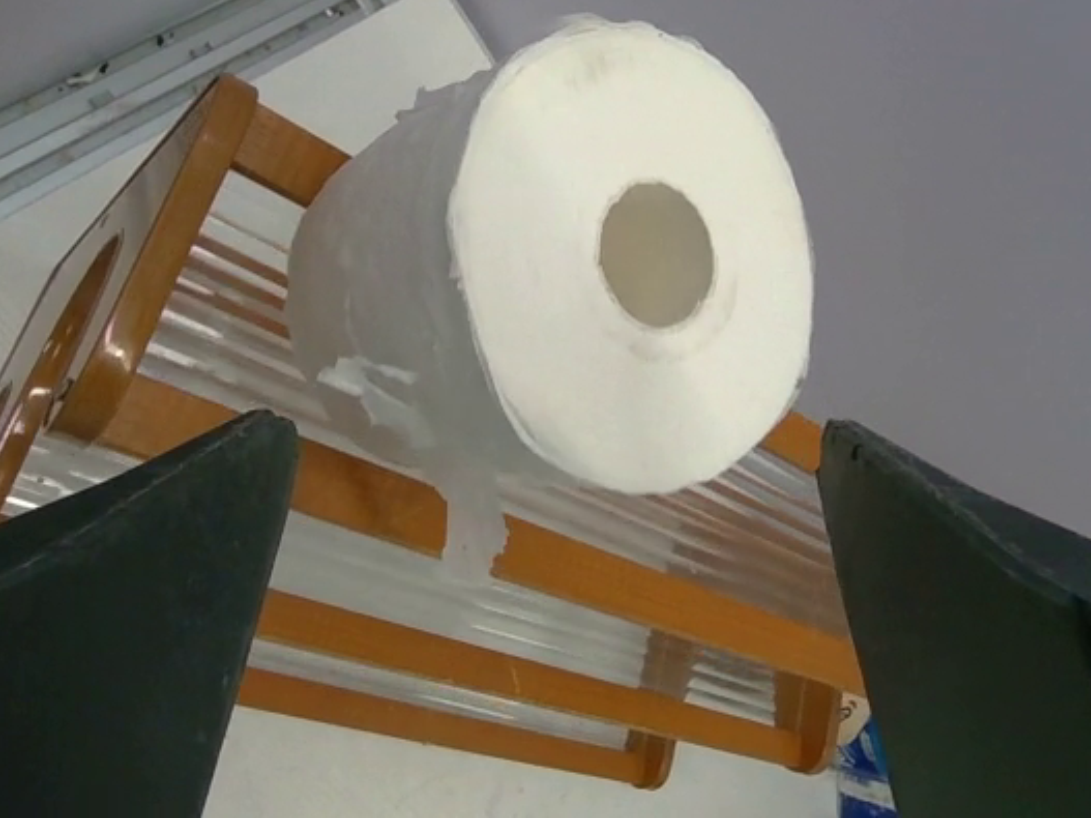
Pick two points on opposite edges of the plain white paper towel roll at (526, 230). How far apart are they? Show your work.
Actual span ≈ 10.1 cm
Edge pixels: (456, 84), (654, 492)
Apparent span = √((654 - 456)² + (492 - 84)²) = 454 px
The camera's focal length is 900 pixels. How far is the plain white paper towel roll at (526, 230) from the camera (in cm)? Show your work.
Distance from the camera = focal length · actual span / apparent span = 900 · 10.1 / 454 = 20.0 cm
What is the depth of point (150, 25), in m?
0.541
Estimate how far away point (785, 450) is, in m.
0.379
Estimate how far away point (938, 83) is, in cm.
49.0
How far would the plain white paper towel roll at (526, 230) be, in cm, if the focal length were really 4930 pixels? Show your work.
Distance from the camera = focal length · actual span / apparent span = 4930 · 10.1 / 454 = 109.7 cm
